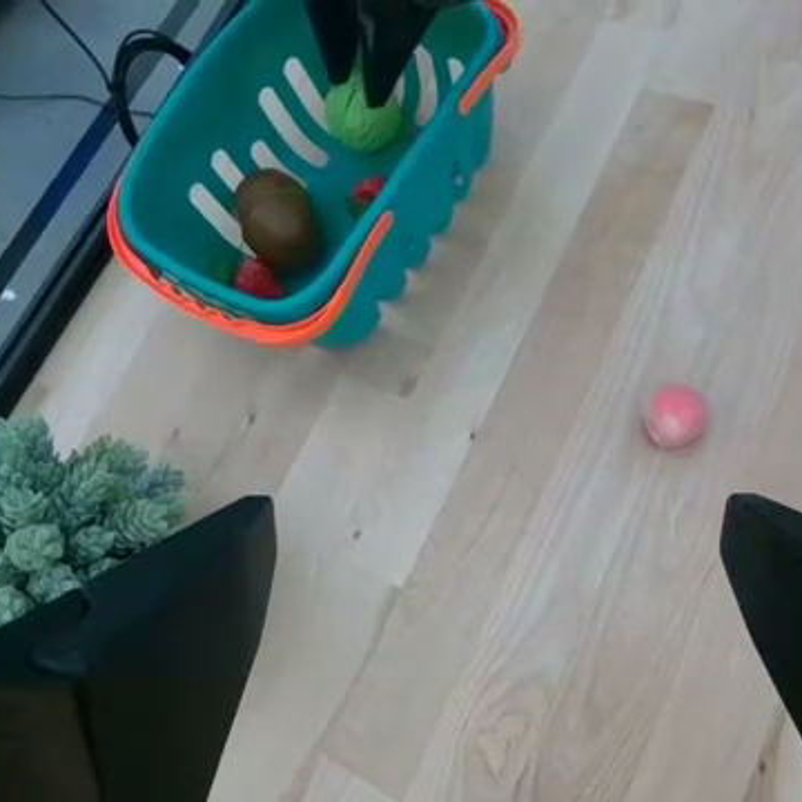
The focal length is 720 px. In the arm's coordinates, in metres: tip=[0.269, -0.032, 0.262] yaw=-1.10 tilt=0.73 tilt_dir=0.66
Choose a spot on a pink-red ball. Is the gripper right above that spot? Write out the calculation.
Pink-red ball: at (673, 415)
Going straight down, the gripper lands at: (556, 638)
Error right in the picture ~ 0.066 m
Error up in the picture ~ 0.105 m
Picture right, in the arm's axes = (cos(yaw), sin(yaw)) = (cos(-1.10), sin(-1.10)) = (0.454, -0.891)
Picture up, in the arm's axes = (-sin(yaw), cos(yaw)) = (0.891, 0.454)
Move = error right * picture right + error up * picture up = 0.066 * (0.454, -0.891) + 0.105 * (0.891, 0.454) = (0.124, -0.011) m
Target = tip + move = (0.269, -0.032) + (0.124, -0.011) = (0.393, -0.043) m
Distance to move = sqrt(0.124**2 + (-0.011)**2) = 0.124 m
Lined up (within 0.02 m)? 0.124 >= 0.02, so no
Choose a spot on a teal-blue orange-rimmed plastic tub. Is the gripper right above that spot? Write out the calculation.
Teal-blue orange-rimmed plastic tub: at (239, 123)
Going straight down, the gripper lands at: (556, 638)
Error right in the picture ~ -0.175 m
Error up in the picture ~ 0.304 m
Picture right, in the arm's axes = (cos(yaw), sin(yaw)) = (cos(-1.10), sin(-1.10)) = (0.454, -0.891)
Picture up, in the arm's axes = (-sin(yaw), cos(yaw)) = (0.891, 0.454)
Move = error right * picture right + error up * picture up = -0.175 * (0.454, -0.891) + 0.304 * (0.891, 0.454) = (0.191, 0.294) m
Target = tip + move = (0.269, -0.032) + (0.191, 0.294) = (0.460, 0.262) m
Distance to move = sqrt(0.191**2 + 0.294**2) = 0.351 m
Lined up (within 0.02 m)? 0.351 >= 0.02, so no
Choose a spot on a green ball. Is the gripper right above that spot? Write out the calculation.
Green ball: at (362, 125)
Going straight down, the gripper lands at: (556, 638)
Error right in the picture ~ -0.103 m
Error up in the picture ~ 0.311 m
Picture right, in the arm's axes = (cos(yaw), sin(yaw)) = (cos(-1.10), sin(-1.10)) = (0.454, -0.891)
Picture up, in the arm's axes = (-sin(yaw), cos(yaw)) = (0.891, 0.454)
Move = error right * picture right + error up * picture up = -0.103 * (0.454, -0.891) + 0.311 * (0.891, 0.454) = (0.230, 0.233) m
Target = tip + move = (0.269, -0.032) + (0.230, 0.233) = (0.499, 0.201) m
Distance to move = sqrt(0.230**2 + 0.233**2) = 0.327 m
Lined up (within 0.02 m)? 0.327 >= 0.02, so no
